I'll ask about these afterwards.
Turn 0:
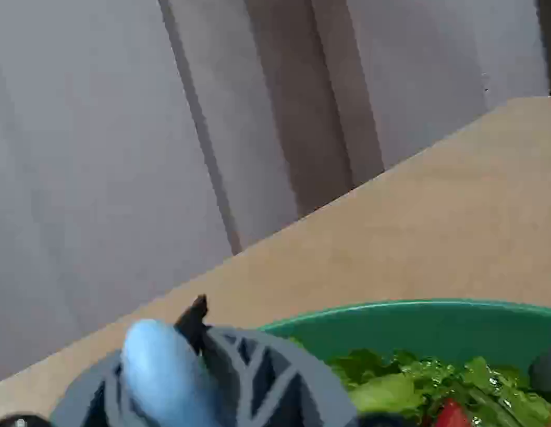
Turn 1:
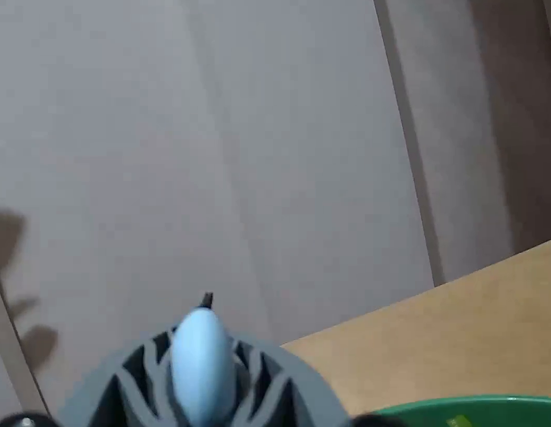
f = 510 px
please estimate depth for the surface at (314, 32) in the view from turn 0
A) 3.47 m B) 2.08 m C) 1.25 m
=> B) 2.08 m
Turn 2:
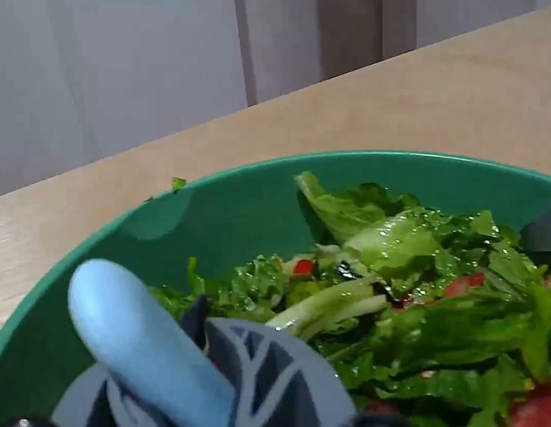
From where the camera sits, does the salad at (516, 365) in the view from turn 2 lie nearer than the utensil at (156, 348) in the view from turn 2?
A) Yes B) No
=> B) No
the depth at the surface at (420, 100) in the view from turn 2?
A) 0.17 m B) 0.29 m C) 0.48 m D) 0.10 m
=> C) 0.48 m
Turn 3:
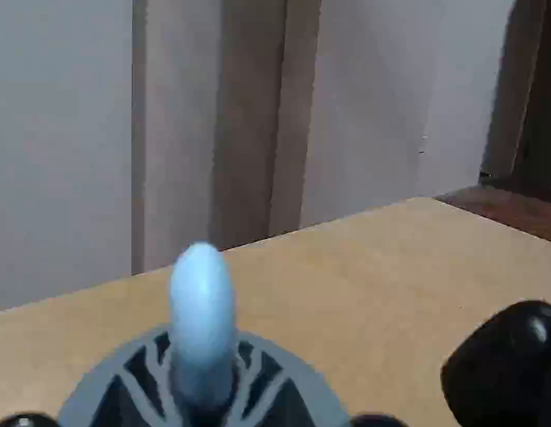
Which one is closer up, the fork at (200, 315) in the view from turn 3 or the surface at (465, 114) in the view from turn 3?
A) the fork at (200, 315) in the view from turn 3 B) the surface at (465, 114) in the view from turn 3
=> A) the fork at (200, 315) in the view from turn 3
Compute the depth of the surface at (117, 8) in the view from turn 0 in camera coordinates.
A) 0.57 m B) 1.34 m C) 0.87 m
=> B) 1.34 m
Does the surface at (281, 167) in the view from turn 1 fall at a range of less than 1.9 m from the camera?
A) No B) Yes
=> B) Yes
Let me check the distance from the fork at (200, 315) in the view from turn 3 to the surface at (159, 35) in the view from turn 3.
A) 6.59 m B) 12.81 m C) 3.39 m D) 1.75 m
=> D) 1.75 m
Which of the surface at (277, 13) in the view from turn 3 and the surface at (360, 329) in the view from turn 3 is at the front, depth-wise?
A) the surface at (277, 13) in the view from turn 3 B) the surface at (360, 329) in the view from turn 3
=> B) the surface at (360, 329) in the view from turn 3
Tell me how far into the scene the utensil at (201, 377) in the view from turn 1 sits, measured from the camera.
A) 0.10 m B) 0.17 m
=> A) 0.10 m
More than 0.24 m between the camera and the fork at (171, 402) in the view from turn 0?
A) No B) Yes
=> A) No
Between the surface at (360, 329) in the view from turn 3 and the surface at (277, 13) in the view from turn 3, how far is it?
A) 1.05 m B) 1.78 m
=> B) 1.78 m
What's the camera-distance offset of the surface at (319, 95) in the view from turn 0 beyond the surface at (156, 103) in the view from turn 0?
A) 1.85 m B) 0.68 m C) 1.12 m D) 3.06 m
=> B) 0.68 m
